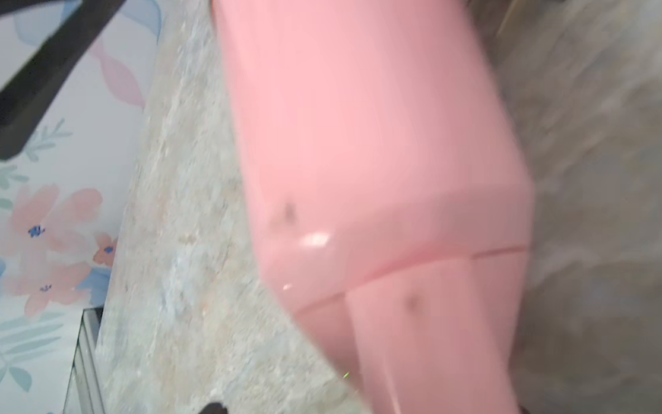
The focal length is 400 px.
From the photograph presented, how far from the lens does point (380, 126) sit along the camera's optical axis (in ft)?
0.245

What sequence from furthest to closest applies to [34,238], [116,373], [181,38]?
[34,238] → [116,373] → [181,38]

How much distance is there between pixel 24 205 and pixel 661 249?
1.735 feet

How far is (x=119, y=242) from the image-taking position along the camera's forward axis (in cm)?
44.3

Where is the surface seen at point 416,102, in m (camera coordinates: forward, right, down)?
(0.076, 0.017, -0.019)

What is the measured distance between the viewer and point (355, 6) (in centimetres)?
8.4

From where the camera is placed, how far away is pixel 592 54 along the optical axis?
92 millimetres

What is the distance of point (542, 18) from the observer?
10.1cm

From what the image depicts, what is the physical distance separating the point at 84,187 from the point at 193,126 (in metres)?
0.241

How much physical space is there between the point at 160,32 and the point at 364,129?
0.372 m

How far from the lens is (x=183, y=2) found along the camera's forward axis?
12.73 inches

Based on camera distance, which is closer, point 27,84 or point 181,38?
point 27,84

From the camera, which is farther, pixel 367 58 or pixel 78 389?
pixel 78 389

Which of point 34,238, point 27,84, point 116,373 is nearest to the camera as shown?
point 27,84

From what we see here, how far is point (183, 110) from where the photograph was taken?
0.309m

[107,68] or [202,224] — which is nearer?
[202,224]

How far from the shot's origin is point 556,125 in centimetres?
9.8

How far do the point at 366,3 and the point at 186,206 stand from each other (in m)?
0.244

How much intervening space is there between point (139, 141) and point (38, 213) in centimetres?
15.6

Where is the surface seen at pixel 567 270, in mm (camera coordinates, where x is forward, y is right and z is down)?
(95, 59, 15)

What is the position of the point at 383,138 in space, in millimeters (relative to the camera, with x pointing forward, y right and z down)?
(74, 10, -12)

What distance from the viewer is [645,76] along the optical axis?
0.083 metres

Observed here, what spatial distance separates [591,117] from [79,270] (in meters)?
0.556
